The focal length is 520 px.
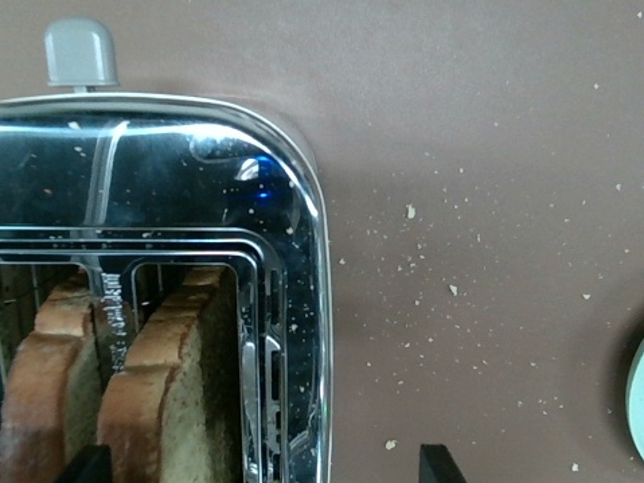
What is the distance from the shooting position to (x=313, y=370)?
7.47 inches

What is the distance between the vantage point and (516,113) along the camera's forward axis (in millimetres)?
351

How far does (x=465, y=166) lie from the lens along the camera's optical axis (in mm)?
357

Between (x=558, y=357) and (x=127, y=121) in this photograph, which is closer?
(x=127, y=121)

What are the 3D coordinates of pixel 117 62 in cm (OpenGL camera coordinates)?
(-13.1, 11.4, -33.0)

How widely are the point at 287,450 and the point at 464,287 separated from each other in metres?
0.220

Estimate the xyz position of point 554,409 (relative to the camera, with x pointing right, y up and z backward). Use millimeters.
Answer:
(180, -130, -404)

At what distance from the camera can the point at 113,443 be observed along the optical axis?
0.481 feet

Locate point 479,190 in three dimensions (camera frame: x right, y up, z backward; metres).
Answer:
(0.107, 0.035, -0.362)

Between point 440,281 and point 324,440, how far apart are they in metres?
0.199

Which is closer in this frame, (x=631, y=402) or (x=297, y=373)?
(x=297, y=373)

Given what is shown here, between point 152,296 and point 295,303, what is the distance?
0.192 ft

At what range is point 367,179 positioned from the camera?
0.357m

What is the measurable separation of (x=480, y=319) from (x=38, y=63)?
1.142 feet

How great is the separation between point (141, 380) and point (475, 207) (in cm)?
26.9

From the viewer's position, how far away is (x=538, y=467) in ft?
1.366

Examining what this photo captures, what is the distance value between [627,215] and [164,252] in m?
0.330

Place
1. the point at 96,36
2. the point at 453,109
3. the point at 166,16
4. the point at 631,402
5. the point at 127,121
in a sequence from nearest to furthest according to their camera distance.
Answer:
the point at 127,121, the point at 96,36, the point at 166,16, the point at 453,109, the point at 631,402

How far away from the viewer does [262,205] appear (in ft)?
0.567

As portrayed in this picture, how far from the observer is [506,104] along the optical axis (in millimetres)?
349

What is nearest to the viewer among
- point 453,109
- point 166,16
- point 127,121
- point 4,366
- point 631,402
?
point 127,121

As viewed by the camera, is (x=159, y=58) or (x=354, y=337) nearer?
(x=159, y=58)

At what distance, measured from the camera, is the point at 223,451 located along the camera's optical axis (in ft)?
0.739
